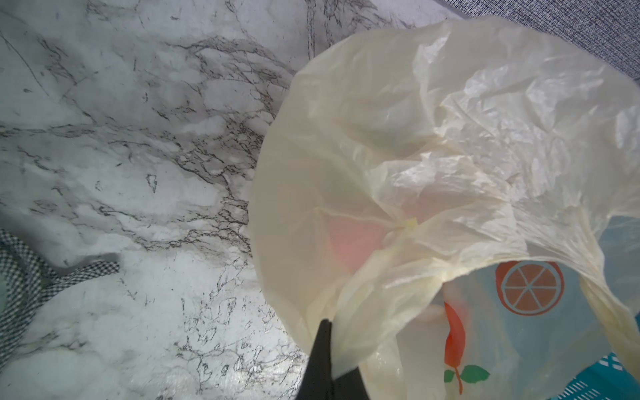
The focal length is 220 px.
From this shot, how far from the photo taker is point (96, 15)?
0.648ft

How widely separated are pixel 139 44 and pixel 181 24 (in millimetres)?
43

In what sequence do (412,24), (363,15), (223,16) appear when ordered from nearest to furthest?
(223,16) → (363,15) → (412,24)

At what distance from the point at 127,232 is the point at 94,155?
0.066m

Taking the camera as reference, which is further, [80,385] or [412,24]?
[412,24]

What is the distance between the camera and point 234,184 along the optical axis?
0.228m

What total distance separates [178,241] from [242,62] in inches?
7.27

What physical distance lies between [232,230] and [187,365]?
11.8cm

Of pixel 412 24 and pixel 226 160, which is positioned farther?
pixel 412 24

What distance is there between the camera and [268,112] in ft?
0.812

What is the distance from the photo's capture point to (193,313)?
0.678ft

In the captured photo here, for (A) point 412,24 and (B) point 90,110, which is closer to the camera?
(B) point 90,110

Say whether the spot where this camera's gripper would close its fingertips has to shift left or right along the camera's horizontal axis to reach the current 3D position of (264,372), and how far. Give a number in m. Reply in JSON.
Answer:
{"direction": "left", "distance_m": 0.064}

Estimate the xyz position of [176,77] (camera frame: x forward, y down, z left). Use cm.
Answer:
(21.7, -11.4, 14.6)

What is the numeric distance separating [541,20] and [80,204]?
72.5 cm

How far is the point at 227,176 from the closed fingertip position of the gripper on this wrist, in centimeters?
18.2

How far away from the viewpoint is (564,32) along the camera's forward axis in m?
0.438

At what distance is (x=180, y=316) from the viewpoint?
20.3 centimetres

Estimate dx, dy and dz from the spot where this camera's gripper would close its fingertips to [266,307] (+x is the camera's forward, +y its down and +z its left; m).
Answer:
(0.136, 0.050, 0.063)

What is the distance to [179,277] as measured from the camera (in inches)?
8.07

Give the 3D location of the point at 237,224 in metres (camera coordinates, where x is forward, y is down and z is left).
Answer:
(0.227, 0.020, 0.090)

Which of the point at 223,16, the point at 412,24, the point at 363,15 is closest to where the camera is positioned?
the point at 223,16

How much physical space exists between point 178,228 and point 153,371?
116 mm

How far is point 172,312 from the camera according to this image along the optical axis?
7.92 inches

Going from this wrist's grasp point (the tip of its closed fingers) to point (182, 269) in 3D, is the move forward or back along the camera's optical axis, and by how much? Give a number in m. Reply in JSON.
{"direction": "forward", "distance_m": 0.111}

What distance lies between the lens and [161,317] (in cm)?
19.8

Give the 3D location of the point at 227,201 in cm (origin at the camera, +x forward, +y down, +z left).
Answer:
(22.4, -0.2, 10.0)
